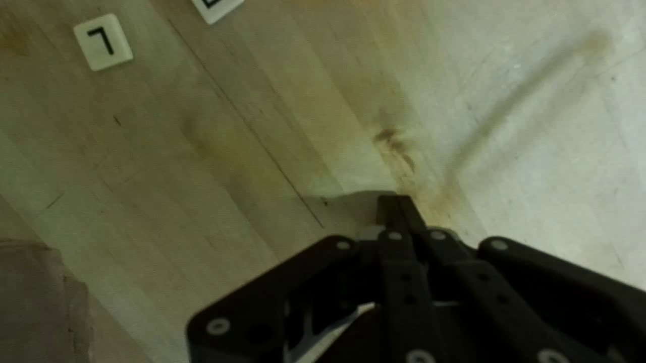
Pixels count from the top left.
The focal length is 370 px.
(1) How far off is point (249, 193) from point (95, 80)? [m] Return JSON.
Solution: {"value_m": 0.083}
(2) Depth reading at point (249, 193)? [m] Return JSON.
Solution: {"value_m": 0.176}
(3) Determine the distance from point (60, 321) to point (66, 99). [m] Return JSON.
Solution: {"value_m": 0.116}
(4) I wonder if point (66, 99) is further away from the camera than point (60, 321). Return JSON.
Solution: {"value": false}
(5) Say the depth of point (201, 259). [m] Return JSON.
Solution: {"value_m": 0.186}
